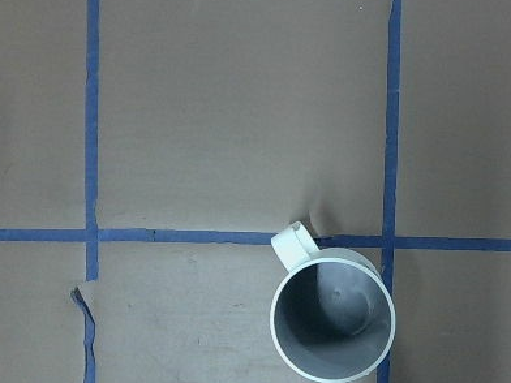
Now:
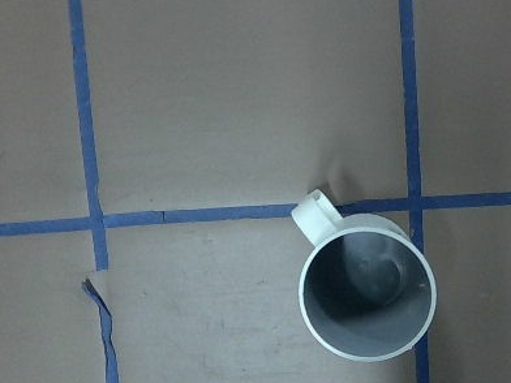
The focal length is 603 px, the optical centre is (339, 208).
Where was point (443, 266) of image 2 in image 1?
[409, 303]
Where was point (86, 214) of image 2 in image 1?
[82, 226]
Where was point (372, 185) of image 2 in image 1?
[349, 222]
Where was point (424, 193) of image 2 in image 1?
[396, 233]
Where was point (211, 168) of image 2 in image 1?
[202, 194]
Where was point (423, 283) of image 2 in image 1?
[386, 317]
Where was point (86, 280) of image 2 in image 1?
[75, 289]
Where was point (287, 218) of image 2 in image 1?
[268, 245]
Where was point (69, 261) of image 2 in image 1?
[61, 269]
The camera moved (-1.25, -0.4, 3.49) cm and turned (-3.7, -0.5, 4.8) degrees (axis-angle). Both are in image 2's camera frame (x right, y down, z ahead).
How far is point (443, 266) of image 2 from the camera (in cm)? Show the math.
Match in image 1: (409, 303)
Lens distortion: small
With the camera's turn undone = (409, 303) rotated by (3.7, 0.5, -4.8) degrees = (420, 257)
Shift in x = 420 - 443 = -23 px
Pixels from centre = 420 - 339 = 81 px
Depth = (focal length · move right - pixels from centre · move ahead) / shift = (603 · (-1.25) - 81 · 3.49) / (-23) = (-753.75 - 282.69) / (-23) = -1036.44 / (-23) = 45.1 cm
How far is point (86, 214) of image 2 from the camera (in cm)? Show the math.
Match in image 1: (82, 226)
Lens distortion: small
With the camera's turn undone = (82, 226) rotated by (3.7, 0.5, -4.8) degrees = (89, 208)
Shift in y = 208 - 214 = -6 px, too small to triangulate
Estimated depth ≈ 45.7 cm
